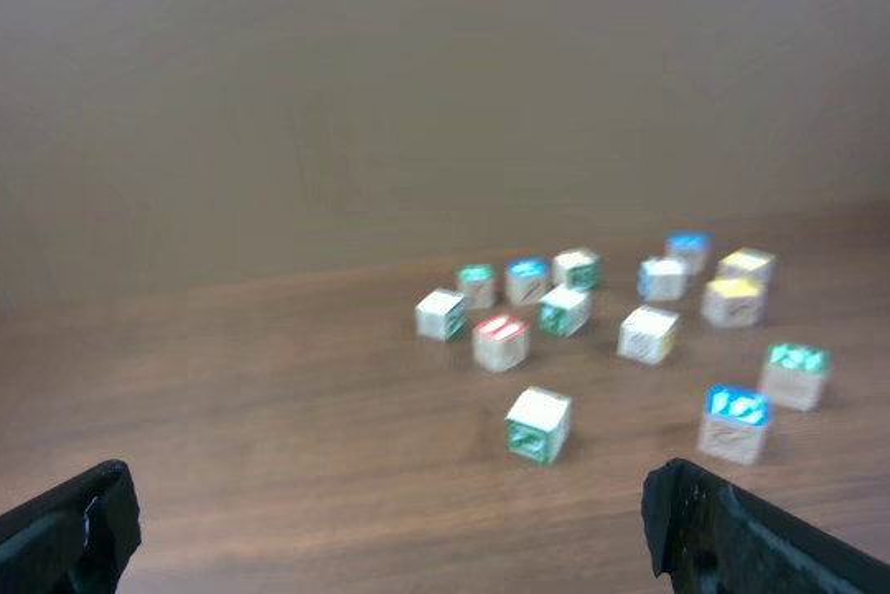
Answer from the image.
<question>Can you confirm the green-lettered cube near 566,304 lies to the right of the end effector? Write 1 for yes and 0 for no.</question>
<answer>1</answer>
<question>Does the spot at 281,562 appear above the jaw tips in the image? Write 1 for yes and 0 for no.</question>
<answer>0</answer>
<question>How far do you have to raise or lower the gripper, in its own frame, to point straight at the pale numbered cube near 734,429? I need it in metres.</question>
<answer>down: 0.14 metres</answer>
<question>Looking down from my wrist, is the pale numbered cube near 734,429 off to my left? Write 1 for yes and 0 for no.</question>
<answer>0</answer>
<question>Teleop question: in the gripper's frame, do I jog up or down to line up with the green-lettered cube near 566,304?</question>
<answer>down</answer>
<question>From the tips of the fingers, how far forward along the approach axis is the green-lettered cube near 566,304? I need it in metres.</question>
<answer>0.33 metres</answer>
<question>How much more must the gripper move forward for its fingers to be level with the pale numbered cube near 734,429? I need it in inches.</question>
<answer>7 inches</answer>
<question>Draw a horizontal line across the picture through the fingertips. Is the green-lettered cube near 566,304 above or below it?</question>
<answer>above</answer>
